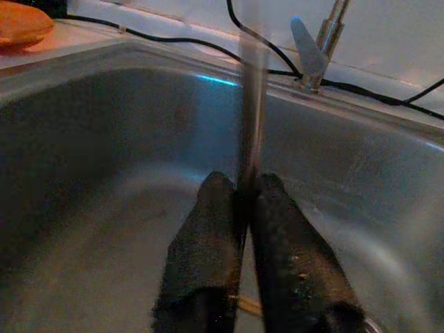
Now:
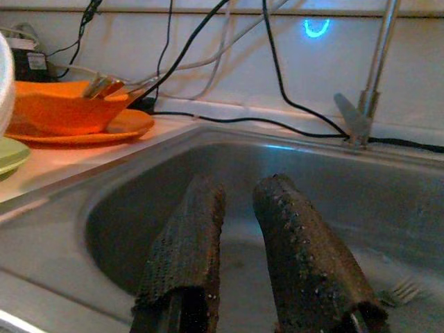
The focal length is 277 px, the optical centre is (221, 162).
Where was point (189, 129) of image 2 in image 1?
[110, 44]
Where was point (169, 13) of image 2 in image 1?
out of view
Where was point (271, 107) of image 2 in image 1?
[217, 28]
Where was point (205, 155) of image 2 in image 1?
[124, 82]
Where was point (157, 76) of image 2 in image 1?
out of view
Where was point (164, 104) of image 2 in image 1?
[80, 6]
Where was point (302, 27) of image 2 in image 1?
out of view
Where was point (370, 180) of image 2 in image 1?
[315, 129]
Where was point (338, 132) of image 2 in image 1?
[291, 70]
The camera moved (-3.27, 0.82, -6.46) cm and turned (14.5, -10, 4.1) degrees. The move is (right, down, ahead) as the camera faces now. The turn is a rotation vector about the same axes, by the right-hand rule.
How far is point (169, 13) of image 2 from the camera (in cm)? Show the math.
Same point in image 1: out of view, so can't triangulate
Depth ≈ 50.2 cm
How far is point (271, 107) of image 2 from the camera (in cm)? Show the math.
Same point in image 1: (217, 28)
Lens distortion: small
Corrected for the turn = (217, 28) rotated by (-14.5, 10, -4.1) degrees = (258, 105)
Parallax in x = 258 - 271 = -13 px
Pixels from centre = 258 - 221 = 37 px
Depth = (focal length · move right - pixels from centre · move ahead) / parallax = (277 · (-3.27) - 37 · (-6.46)) / (-13) = (-905.79 - (-239.02)) / (-13) = -666.77 / (-13) = 51.3 cm
